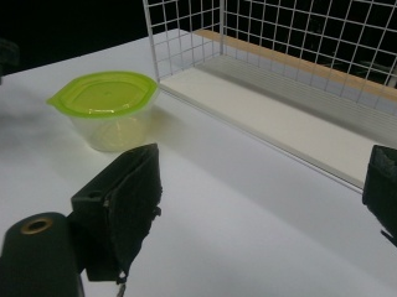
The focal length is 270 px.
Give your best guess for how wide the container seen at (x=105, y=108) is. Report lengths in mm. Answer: Approximately 100 mm.
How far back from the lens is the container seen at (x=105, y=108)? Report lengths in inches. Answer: Its depth is about 11.0 in.
